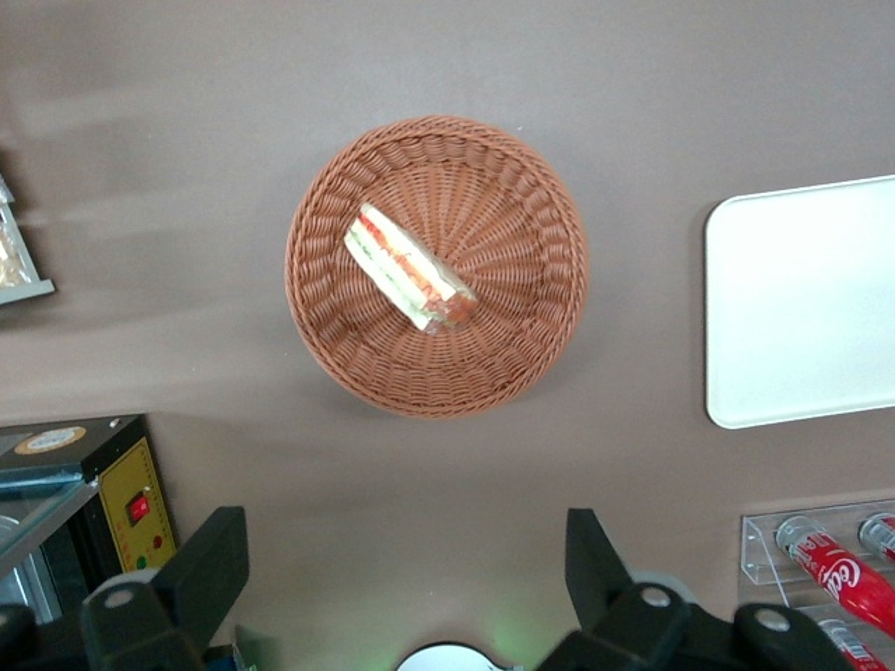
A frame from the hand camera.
basket (x, y): [518, 351]
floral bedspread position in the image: no floral bedspread in this image
